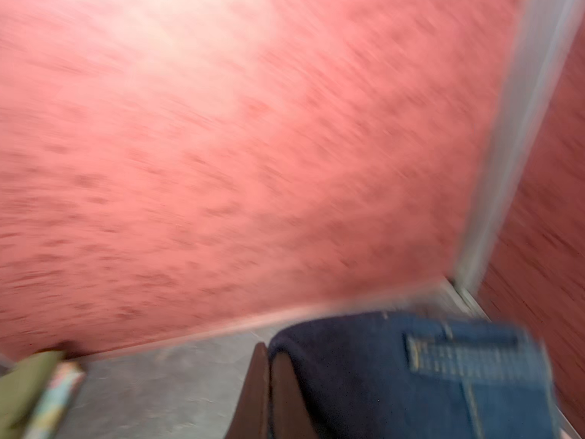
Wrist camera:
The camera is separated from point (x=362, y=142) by 0.41 m.
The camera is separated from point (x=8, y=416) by 0.47 m.
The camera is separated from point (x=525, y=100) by 0.39 m.
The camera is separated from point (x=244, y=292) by 0.58 m.
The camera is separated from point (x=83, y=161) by 0.35 m.
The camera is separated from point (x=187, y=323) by 0.63 m.
